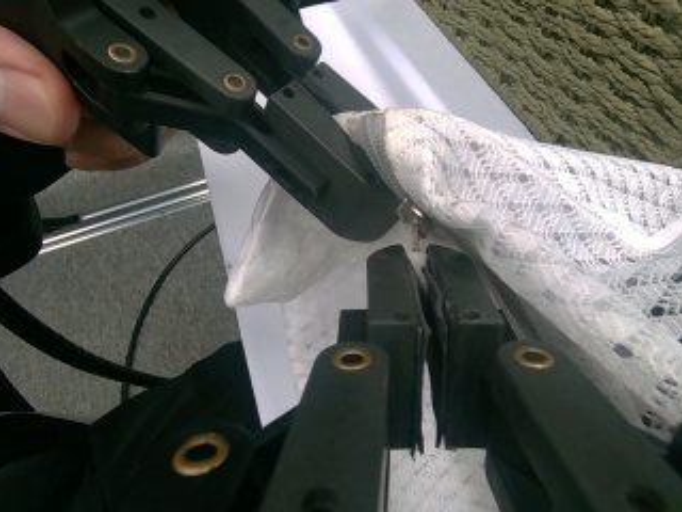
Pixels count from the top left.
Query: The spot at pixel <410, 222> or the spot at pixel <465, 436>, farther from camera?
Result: the spot at pixel <410, 222>
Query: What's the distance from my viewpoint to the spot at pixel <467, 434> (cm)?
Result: Approximately 7.4 centimeters.
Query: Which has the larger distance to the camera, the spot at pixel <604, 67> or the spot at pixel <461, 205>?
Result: The spot at pixel <604, 67>, it's more distant.
